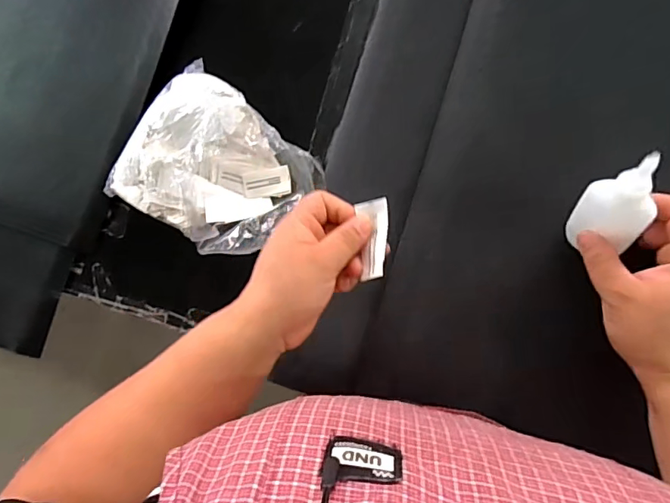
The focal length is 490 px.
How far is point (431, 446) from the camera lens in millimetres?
260

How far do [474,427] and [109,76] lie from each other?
0.48 meters

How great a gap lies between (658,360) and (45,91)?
0.62 metres

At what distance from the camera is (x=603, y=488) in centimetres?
25.1

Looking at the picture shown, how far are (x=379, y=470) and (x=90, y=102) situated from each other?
0.47m

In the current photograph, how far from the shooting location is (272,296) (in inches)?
13.30

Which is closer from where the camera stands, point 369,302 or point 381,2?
point 369,302

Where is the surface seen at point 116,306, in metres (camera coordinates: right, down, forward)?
(-0.231, 0.058, 0.496)

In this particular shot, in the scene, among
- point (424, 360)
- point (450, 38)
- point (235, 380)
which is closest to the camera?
point (235, 380)

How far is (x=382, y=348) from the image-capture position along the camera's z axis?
442 millimetres

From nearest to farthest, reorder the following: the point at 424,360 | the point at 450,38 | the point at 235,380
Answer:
the point at 235,380
the point at 424,360
the point at 450,38

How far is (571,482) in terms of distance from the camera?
0.825 feet

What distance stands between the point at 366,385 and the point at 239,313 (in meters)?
0.16

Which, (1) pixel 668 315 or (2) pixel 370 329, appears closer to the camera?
(1) pixel 668 315

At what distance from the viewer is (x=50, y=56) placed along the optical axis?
52.3 centimetres

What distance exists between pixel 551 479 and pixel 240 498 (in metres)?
0.15

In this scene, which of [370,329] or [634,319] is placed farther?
[370,329]

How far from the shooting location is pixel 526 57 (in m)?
0.46

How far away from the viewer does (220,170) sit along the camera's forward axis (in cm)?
48.1

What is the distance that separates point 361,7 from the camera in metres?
0.52

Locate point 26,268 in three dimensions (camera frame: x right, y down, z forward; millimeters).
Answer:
(-333, 18, 499)

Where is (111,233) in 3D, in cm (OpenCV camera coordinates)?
(-24.0, -1.9, 50.5)

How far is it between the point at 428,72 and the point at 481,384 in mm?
296
